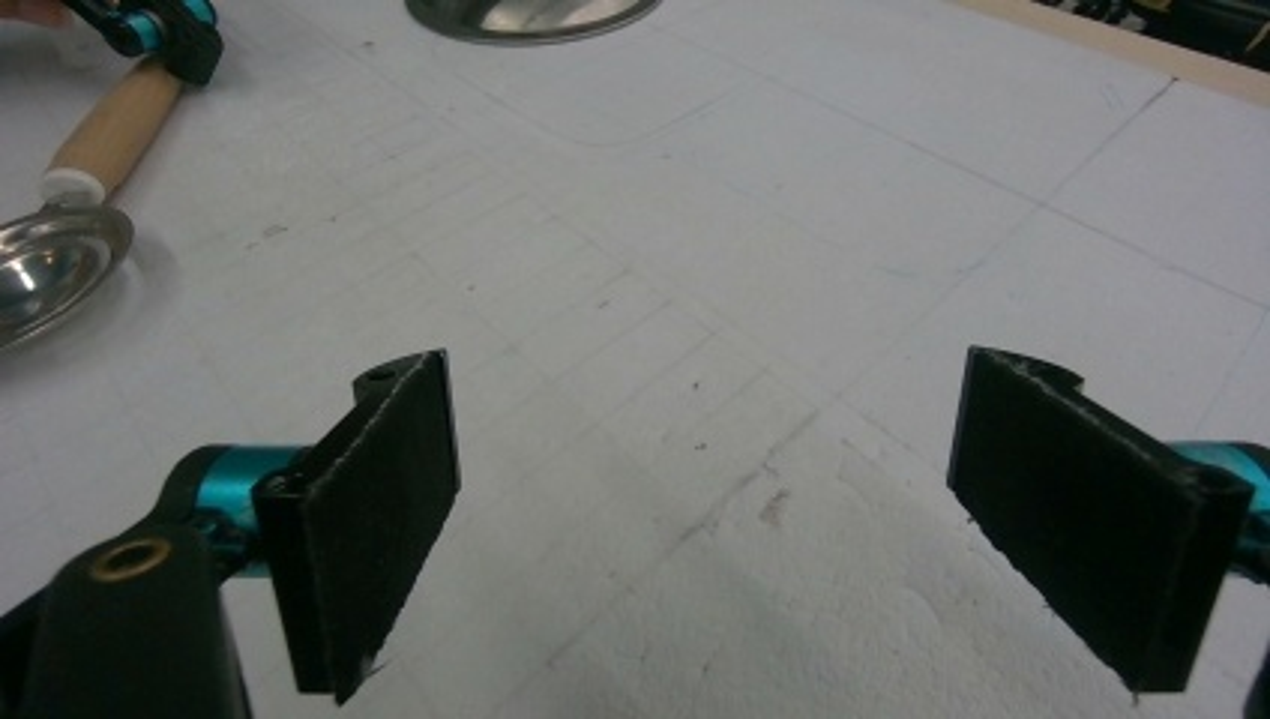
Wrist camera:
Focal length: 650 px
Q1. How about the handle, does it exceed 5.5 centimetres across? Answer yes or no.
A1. no

